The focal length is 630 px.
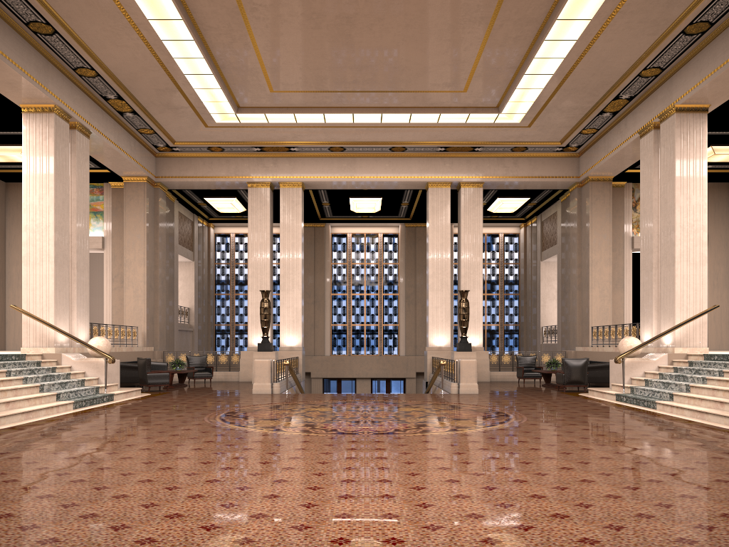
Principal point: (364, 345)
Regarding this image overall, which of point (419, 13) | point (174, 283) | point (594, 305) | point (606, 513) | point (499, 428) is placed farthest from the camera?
point (174, 283)

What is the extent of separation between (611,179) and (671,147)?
5681 millimetres

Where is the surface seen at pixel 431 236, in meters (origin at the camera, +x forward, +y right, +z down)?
(20.06, 2.13, -3.48)

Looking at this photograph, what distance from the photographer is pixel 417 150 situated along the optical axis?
19603 mm

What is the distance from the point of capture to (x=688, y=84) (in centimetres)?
1322

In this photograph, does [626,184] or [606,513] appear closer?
[606,513]

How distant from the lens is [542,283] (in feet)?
81.5

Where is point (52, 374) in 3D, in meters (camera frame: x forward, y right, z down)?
(12.15, -6.05, 0.57)

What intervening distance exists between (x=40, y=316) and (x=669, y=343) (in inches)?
543

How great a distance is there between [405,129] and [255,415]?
11022 millimetres

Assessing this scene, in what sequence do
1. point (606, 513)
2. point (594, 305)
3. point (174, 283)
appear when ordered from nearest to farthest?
point (606, 513), point (594, 305), point (174, 283)

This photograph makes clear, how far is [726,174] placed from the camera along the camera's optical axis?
759 inches

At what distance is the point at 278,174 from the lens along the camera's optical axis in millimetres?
19901

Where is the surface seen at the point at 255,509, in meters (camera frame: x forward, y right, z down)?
(4.35, -0.75, 1.14)

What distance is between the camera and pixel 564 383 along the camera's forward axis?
15208 millimetres

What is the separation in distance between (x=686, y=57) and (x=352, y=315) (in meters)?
16.7

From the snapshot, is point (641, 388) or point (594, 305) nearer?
point (641, 388)

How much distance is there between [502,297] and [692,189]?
547 inches

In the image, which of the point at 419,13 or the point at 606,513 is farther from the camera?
the point at 419,13

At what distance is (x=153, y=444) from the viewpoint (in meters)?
7.19

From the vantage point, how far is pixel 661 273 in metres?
14.3

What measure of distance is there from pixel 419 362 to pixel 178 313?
32.7ft

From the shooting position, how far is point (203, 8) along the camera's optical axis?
11743 mm
